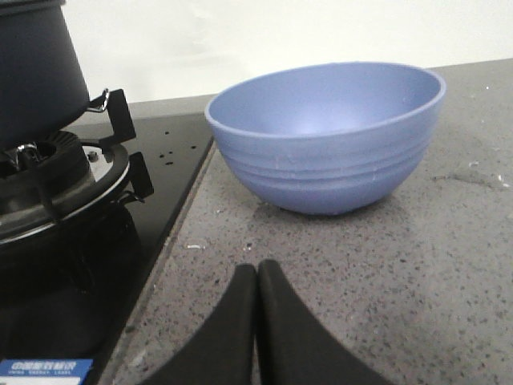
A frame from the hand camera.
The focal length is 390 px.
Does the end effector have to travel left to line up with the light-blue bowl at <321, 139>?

No.

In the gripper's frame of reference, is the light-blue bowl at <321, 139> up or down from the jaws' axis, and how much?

Up 2.5 centimeters.

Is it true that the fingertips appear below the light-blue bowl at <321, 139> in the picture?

Yes.

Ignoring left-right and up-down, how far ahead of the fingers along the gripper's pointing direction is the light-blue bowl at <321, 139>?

Approx. 8.5 centimeters.

